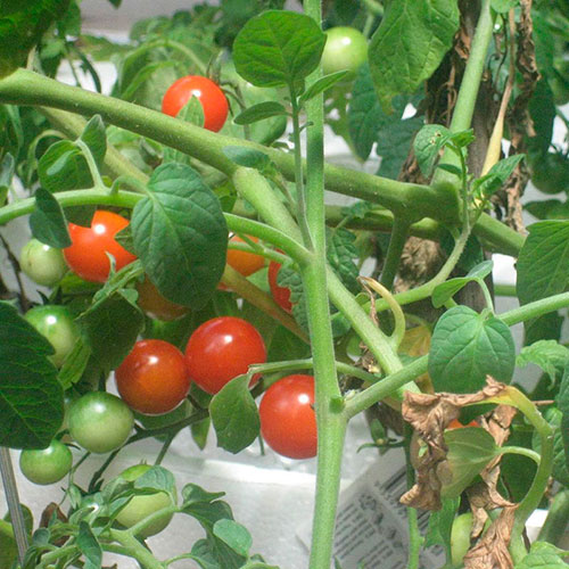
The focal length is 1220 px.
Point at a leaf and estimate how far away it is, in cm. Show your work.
Pixel: (181, 236)
Edges: (170, 164), (194, 308)
Size in pixels = √((194 - 170)² + (308 - 164)²) = 146 px
Physical size ≈ 3.8 cm
Depth = focal length · physical size / size in pixels = 1220 · 3.8 / 146 = 31.8 cm
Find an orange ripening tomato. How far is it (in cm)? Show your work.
Pixel: (97, 247)
Edges: (81, 277), (116, 214)
Size in pixels = √((116 - 81)² + (277 - 214)²) = 72 px
Physical size ≈ 2.5 cm
Depth = focal length · physical size / size in pixels = 1220 · 2.5 / 72 = 42.4 cm
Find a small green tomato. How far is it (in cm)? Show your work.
Pixel: (143, 505)
Edges: (132, 467), (151, 535)
Size in pixels = √((151 - 132)² + (535 - 467)²) = 71 px
Physical size ≈ 2.4 cm
Depth = focal length · physical size / size in pixels = 1220 · 2.4 / 71 = 41.2 cm
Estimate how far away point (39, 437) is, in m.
0.314
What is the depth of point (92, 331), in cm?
41.5
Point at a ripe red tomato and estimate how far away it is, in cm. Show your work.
Pixel: (290, 417)
Edges: (288, 376), (293, 458)
Size in pixels = √((293 - 288)² + (458 - 376)²) = 82 px
Physical size ≈ 2.8 cm
Depth = focal length · physical size / size in pixels = 1220 · 2.8 / 82 = 41.7 cm
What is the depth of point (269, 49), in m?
0.309
